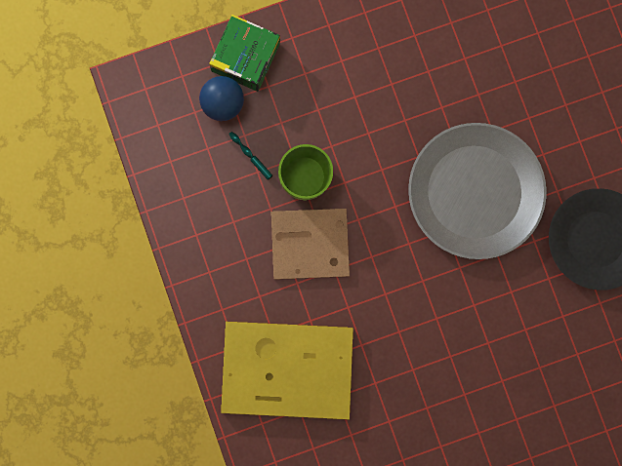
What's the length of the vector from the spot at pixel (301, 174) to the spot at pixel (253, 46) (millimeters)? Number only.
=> 205
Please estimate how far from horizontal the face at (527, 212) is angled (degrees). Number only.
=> 28
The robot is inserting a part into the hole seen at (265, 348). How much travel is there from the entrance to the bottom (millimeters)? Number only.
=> 5
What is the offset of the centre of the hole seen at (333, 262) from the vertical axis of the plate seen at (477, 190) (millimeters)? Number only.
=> 240
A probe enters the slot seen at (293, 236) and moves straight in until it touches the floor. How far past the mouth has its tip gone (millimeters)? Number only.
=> 5
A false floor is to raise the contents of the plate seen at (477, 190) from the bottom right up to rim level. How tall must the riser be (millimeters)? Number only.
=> 16
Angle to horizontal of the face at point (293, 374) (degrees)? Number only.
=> 0
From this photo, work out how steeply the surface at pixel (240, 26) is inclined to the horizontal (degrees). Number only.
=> 0
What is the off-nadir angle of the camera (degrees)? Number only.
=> 5
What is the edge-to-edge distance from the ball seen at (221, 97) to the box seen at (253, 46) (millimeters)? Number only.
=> 6
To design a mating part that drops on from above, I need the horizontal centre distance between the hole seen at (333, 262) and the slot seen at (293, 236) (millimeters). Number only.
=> 72
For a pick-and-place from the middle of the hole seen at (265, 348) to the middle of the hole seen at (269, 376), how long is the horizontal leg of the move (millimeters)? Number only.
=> 42
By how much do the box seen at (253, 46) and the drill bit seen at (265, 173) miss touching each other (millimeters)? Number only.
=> 73
